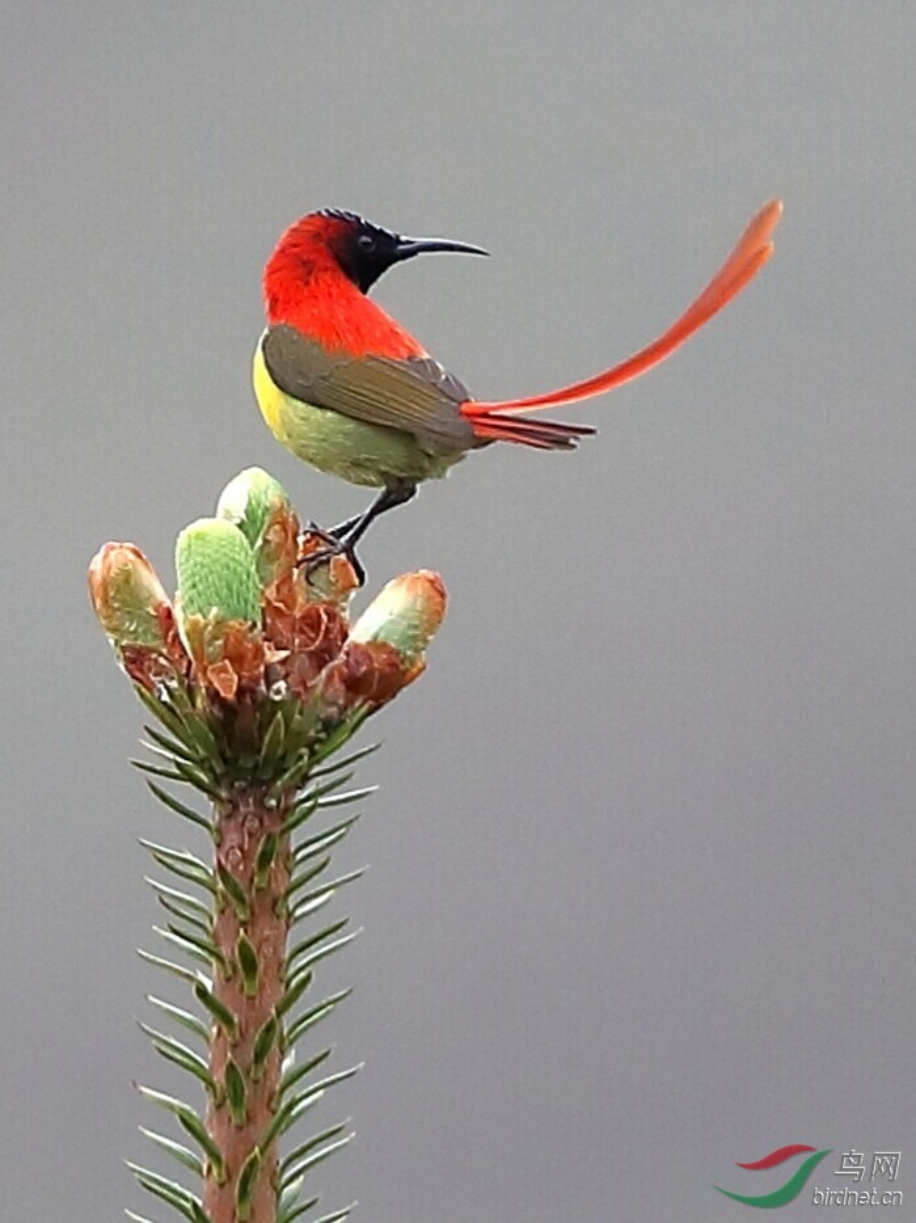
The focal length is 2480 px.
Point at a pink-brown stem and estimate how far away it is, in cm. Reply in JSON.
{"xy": [247, 1009], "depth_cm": 54.5}
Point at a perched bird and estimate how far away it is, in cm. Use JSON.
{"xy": [392, 374], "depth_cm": 66.6}
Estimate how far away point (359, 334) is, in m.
0.668
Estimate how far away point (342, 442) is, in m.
0.679
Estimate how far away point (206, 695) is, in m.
0.535
